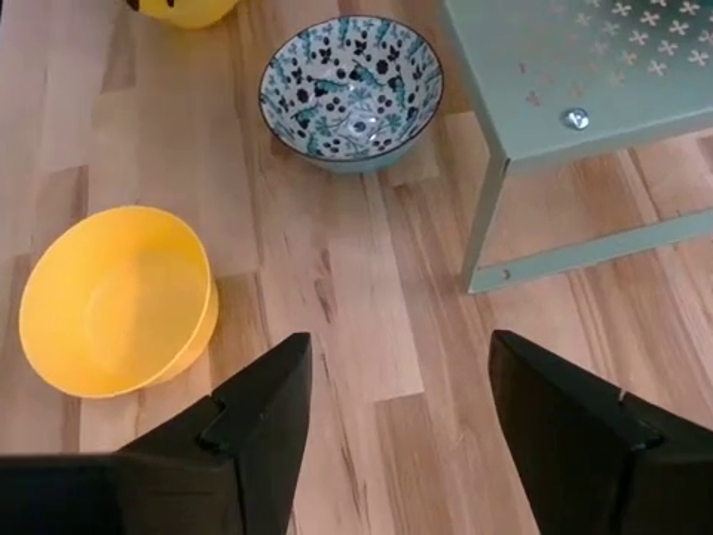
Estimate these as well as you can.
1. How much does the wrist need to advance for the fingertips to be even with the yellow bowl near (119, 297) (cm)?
20.7 cm.
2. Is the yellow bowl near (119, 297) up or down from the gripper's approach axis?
Move the gripper down.
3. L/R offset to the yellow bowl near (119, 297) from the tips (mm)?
Close to 177 mm left.
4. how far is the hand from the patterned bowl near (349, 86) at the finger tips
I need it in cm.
That's about 29.5 cm.
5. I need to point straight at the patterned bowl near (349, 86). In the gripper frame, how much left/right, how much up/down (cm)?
Go 1.9 cm left and 5.7 cm up.
